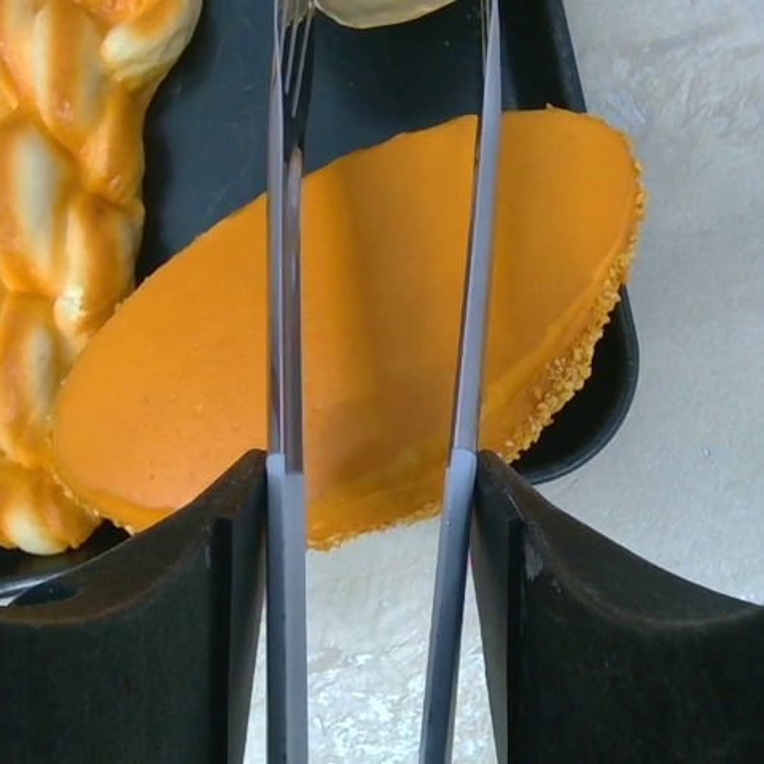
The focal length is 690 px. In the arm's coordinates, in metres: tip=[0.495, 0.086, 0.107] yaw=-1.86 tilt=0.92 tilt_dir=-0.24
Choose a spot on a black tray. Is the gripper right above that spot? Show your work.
Black tray: at (397, 75)
Going straight down, the gripper lands at: (379, 457)
Offset right in the picture ≈ 0.002 m
Offset up in the picture ≈ 0.125 m
Picture right, in the arm's axes = (cos(yaw), sin(yaw)) = (cos(-1.86), sin(-1.86)) = (-0.285, -0.958)
Picture up, in the arm's axes = (-sin(yaw), cos(yaw)) = (0.958, -0.285)
Move = offset right × picture right + offset up × picture up = 0.002 × (-0.285, -0.958) + 0.125 × (0.958, -0.285) = (0.119, -0.038) m
Target = tip + move = (0.495, 0.086) + (0.119, -0.038) = (0.614, 0.048) m
Length of the move = √(0.119² + (-0.038)²) = 0.125 m
Lined up (within 0.02 m)? 0.125 ≥ 0.02, so no
